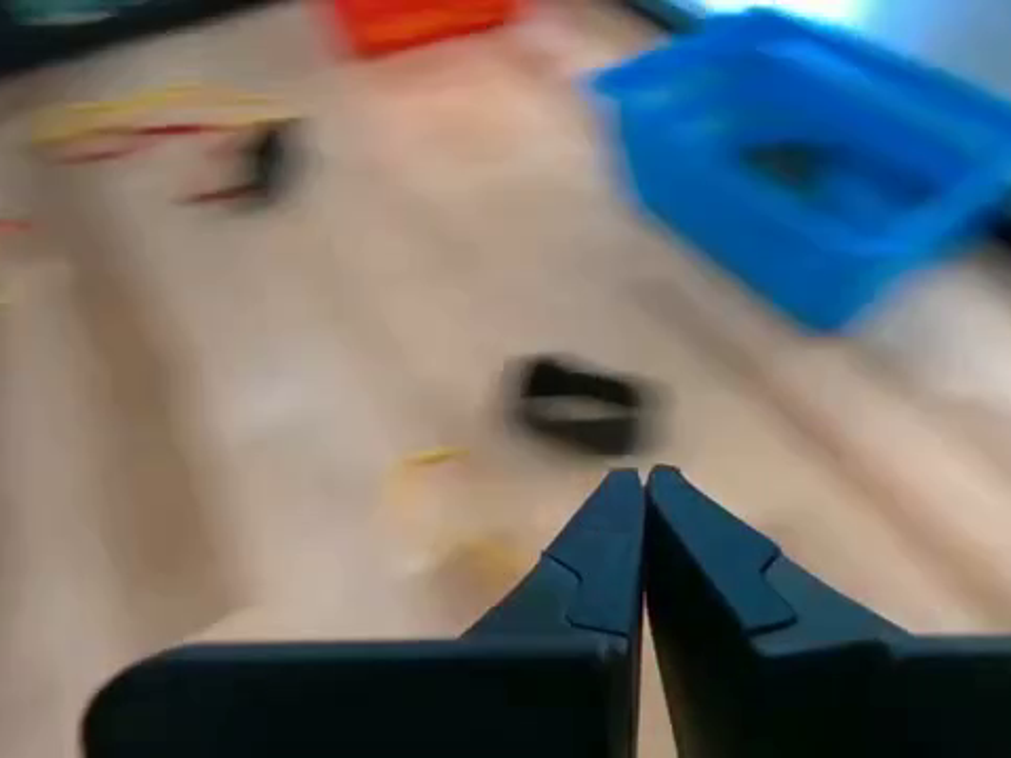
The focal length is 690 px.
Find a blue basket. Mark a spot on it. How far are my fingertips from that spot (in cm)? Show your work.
Where the fingertips would meet: pixel (650, 497), depth ≈ 10.9 cm
Blue basket: pixel (910, 148), depth ≈ 29.8 cm
Forward = object depth − fingertip depth = 29.8 − 10.9 = 18.9 cm
Right of the fingertips ≈ 13.3 cm
Down from the fingertips ≈ -12.1 cm
Total distance = √(forward² + right² + down²) = √(18.9² + 13.3² + (-12.1)²) = 26.1 cm
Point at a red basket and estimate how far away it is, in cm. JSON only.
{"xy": [386, 34], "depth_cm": 43.0}
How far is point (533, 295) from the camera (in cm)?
29.2
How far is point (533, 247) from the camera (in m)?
0.312
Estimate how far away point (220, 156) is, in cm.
37.5
